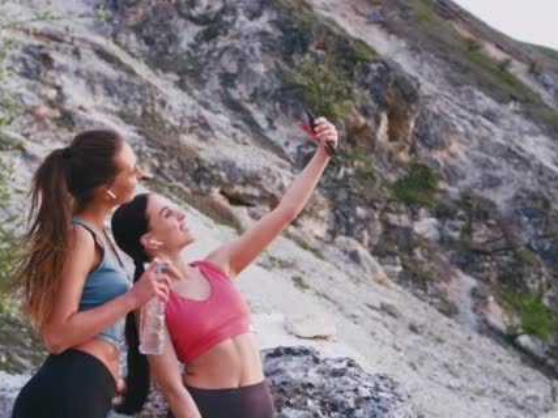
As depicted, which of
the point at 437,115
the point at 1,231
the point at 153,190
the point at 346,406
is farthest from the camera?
the point at 437,115

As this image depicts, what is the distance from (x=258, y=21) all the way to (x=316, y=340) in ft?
171

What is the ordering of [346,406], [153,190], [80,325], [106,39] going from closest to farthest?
[80,325]
[346,406]
[153,190]
[106,39]

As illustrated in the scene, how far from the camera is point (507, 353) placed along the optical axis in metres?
40.4

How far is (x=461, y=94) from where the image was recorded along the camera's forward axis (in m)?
74.7

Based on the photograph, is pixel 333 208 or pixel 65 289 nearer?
pixel 65 289

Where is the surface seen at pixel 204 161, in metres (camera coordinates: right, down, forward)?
(-3.80, -2.44, 44.14)

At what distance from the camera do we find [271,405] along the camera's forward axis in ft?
18.1

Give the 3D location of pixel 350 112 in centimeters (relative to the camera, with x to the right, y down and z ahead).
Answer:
(479, -640, 5758)

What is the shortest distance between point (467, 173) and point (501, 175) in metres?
2.79

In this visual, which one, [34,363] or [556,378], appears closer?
[34,363]

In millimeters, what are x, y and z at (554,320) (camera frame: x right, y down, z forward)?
(15279, 6191, 47817)

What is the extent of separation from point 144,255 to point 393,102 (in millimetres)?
56107

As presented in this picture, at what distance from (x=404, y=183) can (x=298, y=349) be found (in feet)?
166

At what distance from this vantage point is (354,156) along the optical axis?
183ft

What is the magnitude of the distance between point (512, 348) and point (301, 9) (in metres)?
32.8

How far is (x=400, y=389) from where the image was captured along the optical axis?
8050 mm

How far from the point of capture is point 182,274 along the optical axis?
546 centimetres

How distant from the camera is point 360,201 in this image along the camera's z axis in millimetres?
50951

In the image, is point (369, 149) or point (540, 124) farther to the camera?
point (540, 124)

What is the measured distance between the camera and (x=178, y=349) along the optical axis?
17.6ft

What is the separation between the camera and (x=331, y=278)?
35805mm

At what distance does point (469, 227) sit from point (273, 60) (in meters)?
17.1
